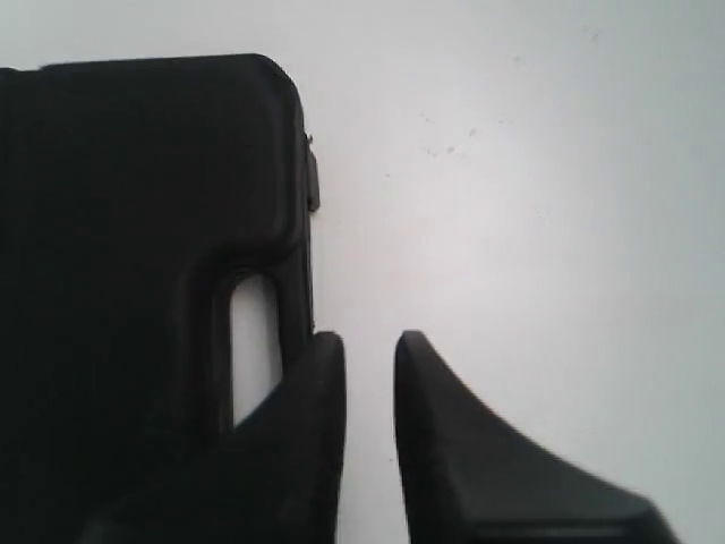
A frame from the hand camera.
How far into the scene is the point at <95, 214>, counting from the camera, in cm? Roughly 22.3 centimeters.
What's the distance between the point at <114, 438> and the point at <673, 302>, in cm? ~26.3 centimeters
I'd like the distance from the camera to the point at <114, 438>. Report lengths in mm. Its depth is about 208 millimeters.
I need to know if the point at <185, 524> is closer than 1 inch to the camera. No.
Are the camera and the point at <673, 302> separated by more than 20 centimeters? Yes.
